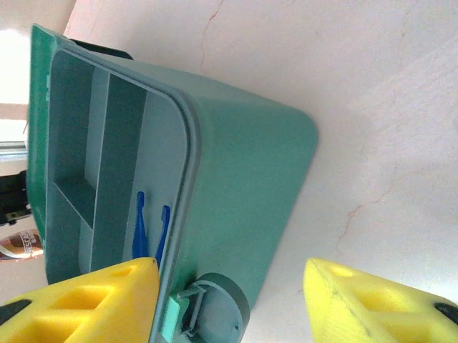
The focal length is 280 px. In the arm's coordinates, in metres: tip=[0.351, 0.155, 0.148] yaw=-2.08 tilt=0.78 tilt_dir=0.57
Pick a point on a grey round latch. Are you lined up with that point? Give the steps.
Grey round latch: at (217, 314)
Where the gripper would land if lowered vertically: (357, 202)
Gap right in the image: about -0.037 m
Gap up in the image: about -0.048 m
Image right, in the arm's axes = (cos(yaw), sin(yaw)) = (cos(-2.08), sin(-2.08)) = (-0.487, -0.873)
Image up, in the arm's axes = (-sin(yaw), cos(yaw)) = (0.873, -0.487)
Move = gap right * image right + gap up * image up = -0.037 * (-0.487, -0.873) + (-0.048) * (0.873, -0.487) = (-0.024, 0.056) m
New position = tip + move = (0.351, 0.155) + (-0.024, 0.056) = (0.327, 0.211) m
Distance to move = sqrt((-0.024)^2 + 0.056^2) = 0.061 m
Lined up (within 0.02 m)? 0.061 >= 0.02, so no
